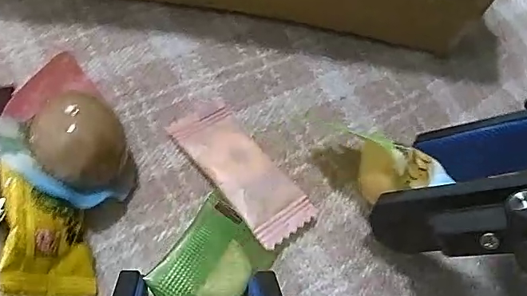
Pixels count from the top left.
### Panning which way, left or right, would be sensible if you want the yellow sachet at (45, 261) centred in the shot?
left

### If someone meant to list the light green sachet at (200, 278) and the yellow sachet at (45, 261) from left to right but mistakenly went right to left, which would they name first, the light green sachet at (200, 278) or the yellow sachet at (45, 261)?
the light green sachet

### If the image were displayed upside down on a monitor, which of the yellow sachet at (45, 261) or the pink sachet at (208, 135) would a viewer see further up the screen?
the yellow sachet

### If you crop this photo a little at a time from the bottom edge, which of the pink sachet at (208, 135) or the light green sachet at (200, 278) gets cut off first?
the light green sachet

